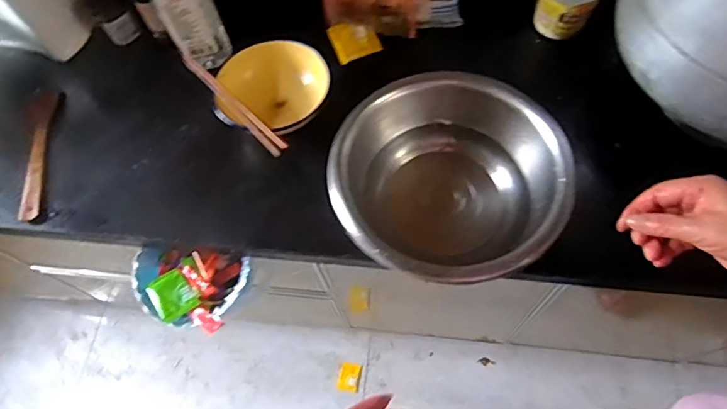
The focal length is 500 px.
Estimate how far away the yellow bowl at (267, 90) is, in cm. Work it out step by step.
Edges: (215, 77), (330, 76)
Actual size ~ 17.9 cm
Size in pixels = sqrt((330 - 215)**2 + (77 - 76)**2) = 115 px
Depth = focal length * actual size / size in pixels = 500 * 17.9 / 115 = 77.8 cm
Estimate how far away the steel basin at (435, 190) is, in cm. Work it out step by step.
Edges: (325, 177), (576, 177)
Actual size ~ 32.7 cm
Size in pixels = 576 - 325 = 251 px
Depth = focal length * actual size / size in pixels = 500 * 32.7 / 251 = 65.1 cm
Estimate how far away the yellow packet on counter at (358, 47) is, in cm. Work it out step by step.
Edges: (333, 48), (375, 32)
Actual size ~ 7.7 cm
Size in pixels = sqrt((375 - 333)**2 + (48 - 32)**2) = 45 px
Depth = focal length * actual size / size in pixels = 500 * 7.7 / 45 = 85.6 cm
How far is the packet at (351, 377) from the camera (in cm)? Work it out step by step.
Edges: (352, 362), (346, 392)
Actual size ~ 8.1 cm
Size in pixels = sqrt((352 - 346)**2 + (392 - 362)**2) = 31 px
Depth = focal length * actual size / size in pixels = 500 * 8.1 / 31 = 130.6 cm
